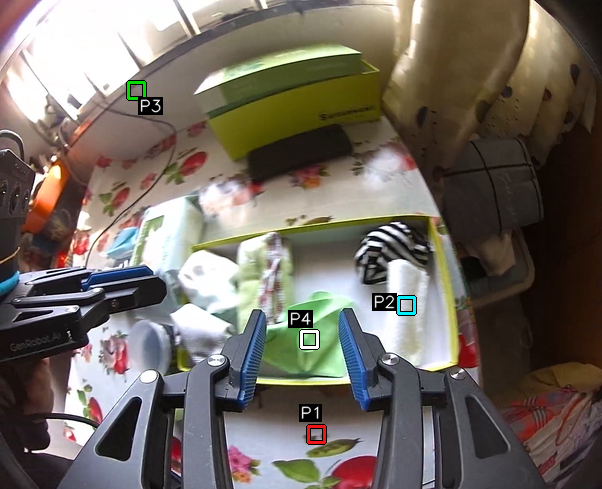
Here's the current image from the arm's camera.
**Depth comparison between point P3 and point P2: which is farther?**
Point P3

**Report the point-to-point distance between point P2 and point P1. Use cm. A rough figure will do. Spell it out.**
Sixteen centimetres

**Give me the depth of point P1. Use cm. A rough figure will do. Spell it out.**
Eighteen centimetres

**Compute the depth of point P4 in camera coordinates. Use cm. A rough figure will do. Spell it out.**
Nineteen centimetres

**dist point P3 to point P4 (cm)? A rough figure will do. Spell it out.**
Sixty centimetres

